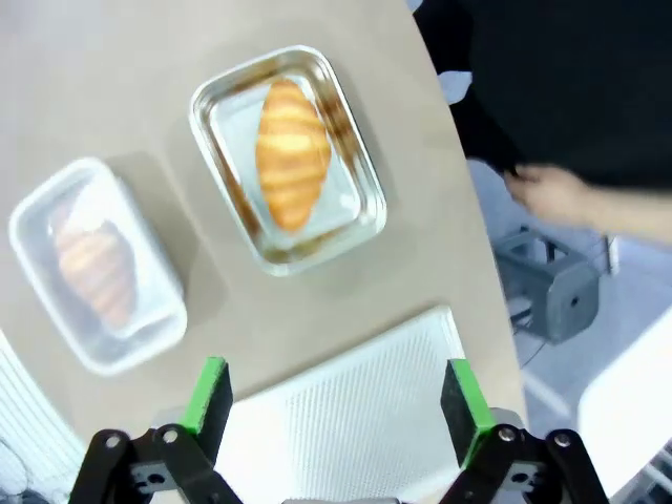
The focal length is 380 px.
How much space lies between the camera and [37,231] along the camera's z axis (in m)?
0.302

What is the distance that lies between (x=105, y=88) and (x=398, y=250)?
35.7 centimetres

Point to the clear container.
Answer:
(163, 305)

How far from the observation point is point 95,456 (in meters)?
0.074

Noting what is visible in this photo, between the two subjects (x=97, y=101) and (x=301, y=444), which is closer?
(x=97, y=101)

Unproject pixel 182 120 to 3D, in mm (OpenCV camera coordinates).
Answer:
(-151, -136, 333)

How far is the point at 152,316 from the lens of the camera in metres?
0.366

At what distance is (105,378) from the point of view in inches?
14.86

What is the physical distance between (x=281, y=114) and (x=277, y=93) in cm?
2.3

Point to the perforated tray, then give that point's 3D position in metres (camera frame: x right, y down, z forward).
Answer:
[347, 421], at (0.013, 0.205, 0.453)

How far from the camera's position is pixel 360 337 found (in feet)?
1.407

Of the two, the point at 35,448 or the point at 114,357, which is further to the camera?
the point at 35,448

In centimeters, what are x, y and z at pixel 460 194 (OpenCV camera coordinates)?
(14.0, -7.3, 41.1)

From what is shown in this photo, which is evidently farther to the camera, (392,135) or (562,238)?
(562,238)

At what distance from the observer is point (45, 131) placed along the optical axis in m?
0.300

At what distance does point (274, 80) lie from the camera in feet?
1.103

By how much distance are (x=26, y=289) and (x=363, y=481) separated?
513mm

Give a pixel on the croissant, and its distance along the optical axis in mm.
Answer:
(291, 152), 313 mm

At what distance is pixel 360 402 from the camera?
45.0 cm

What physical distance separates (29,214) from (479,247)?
1.617ft

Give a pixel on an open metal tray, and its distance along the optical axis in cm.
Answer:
[357, 210], 38.5 cm
